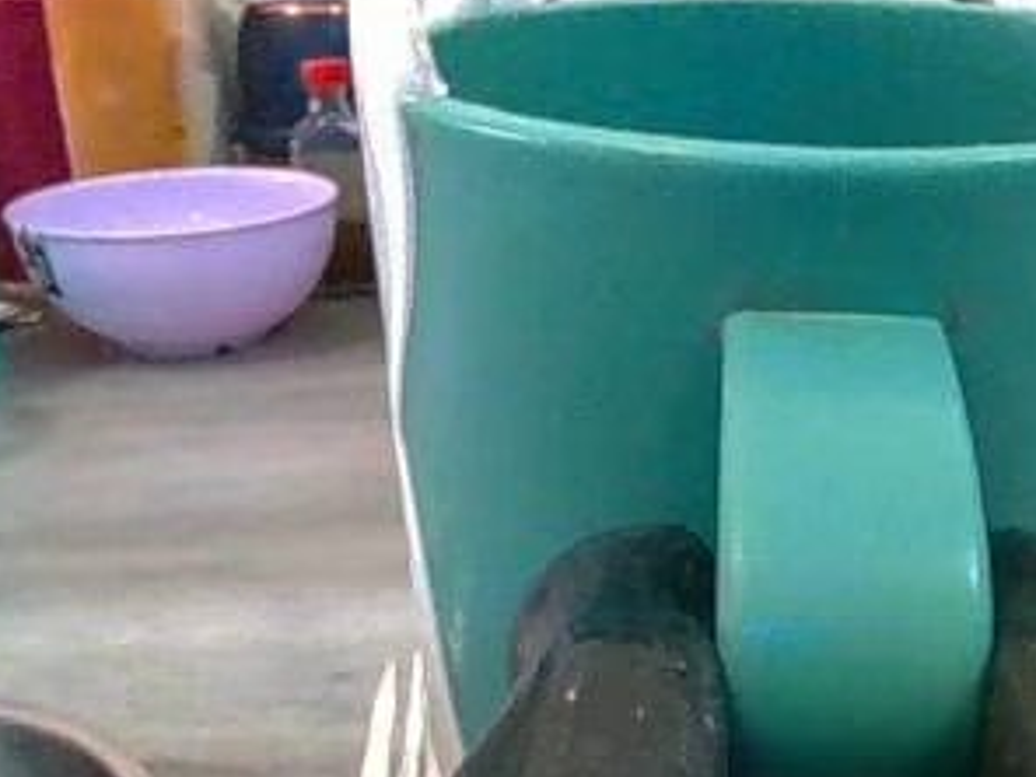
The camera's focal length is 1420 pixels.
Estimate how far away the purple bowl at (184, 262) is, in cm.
56.7
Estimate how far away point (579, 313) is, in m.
0.102
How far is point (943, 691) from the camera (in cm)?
7.4
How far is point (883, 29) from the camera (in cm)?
16.6
